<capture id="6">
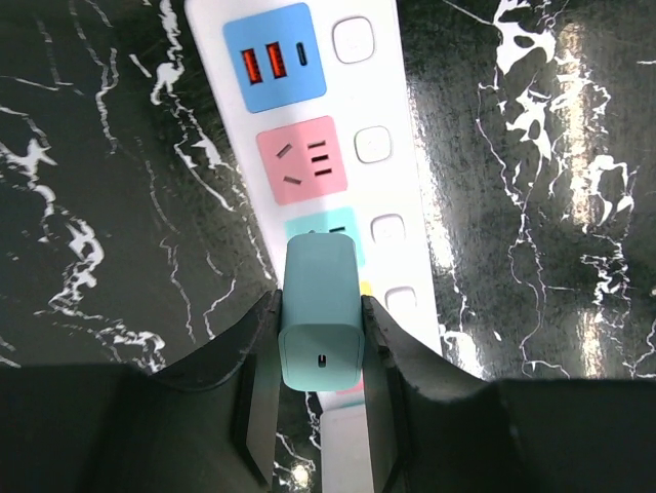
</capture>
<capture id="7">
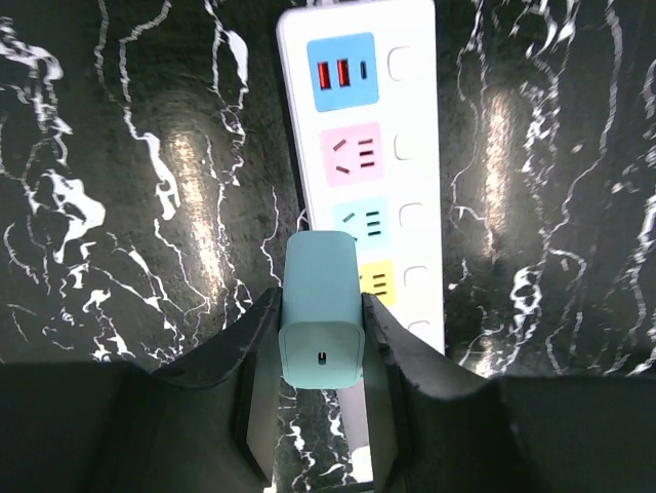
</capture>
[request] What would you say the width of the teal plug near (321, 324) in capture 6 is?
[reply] 25 mm
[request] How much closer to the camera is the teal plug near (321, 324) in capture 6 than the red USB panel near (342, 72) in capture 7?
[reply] 79 mm
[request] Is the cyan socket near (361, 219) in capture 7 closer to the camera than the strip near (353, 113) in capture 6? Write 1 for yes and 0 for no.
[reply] 0
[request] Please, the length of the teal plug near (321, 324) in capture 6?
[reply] 56 mm
